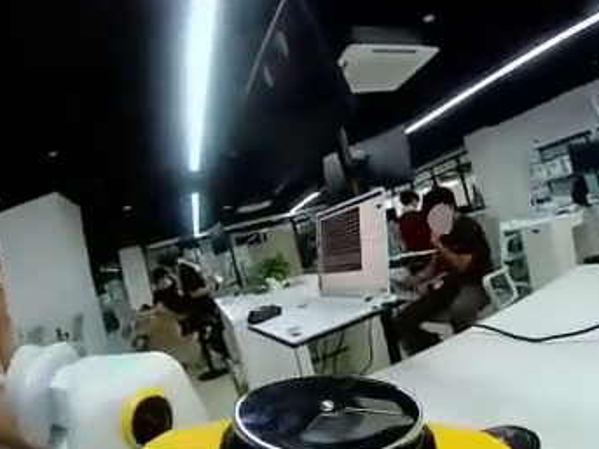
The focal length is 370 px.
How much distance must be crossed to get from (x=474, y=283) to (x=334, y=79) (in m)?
1.68

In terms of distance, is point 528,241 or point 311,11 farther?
point 528,241

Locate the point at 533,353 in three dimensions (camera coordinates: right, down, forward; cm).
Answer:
(39.0, 20.9, 49.6)

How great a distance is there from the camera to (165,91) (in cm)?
301.6

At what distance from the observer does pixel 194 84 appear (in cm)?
275.5

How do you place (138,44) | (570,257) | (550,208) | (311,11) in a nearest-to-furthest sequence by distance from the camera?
1. (311,11)
2. (138,44)
3. (570,257)
4. (550,208)

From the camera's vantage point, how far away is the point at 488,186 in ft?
17.31

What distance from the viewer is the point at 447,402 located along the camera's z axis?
44.7cm

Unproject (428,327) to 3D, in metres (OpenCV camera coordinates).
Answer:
(0.774, 0.613, 2.050)

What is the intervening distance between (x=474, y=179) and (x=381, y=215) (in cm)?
533.4

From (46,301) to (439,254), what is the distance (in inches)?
175.61

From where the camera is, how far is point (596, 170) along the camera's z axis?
2693mm

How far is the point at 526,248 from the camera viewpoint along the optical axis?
295.9 cm

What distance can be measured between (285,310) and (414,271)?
1.43 meters

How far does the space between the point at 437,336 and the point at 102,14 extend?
2.88 metres

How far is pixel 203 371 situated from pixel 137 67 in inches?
120.68

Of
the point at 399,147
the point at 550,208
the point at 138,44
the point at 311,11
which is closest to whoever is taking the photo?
the point at 311,11

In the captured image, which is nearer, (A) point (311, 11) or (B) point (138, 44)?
(A) point (311, 11)

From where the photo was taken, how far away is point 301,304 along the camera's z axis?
0.97 metres

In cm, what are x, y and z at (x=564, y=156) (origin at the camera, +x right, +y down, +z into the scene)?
(386.0, -111.6, 433.6)

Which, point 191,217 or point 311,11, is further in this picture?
point 191,217

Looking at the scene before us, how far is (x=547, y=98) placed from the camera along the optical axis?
4420 millimetres

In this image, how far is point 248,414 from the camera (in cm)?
9.2
